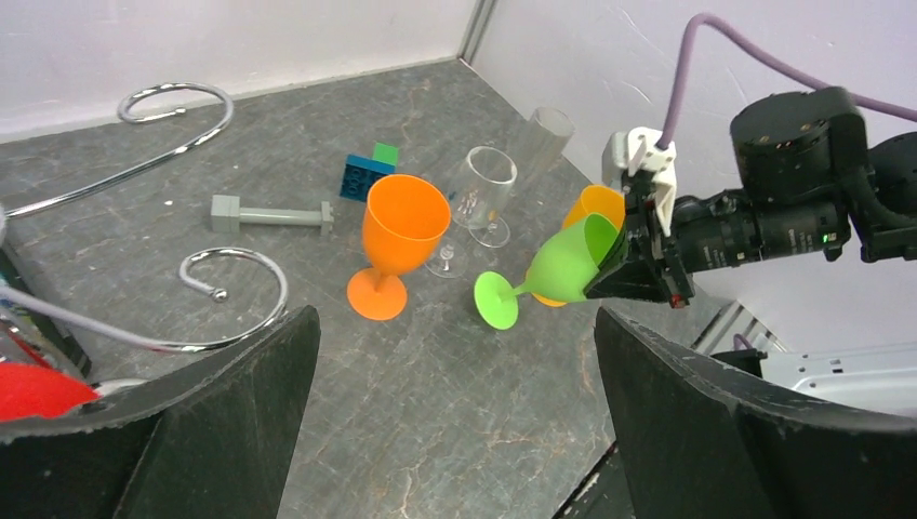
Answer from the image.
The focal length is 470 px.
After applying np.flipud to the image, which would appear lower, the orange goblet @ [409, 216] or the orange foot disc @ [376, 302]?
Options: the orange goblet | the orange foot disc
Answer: the orange goblet
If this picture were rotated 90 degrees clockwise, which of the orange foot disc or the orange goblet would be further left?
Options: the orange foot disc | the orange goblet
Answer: the orange foot disc
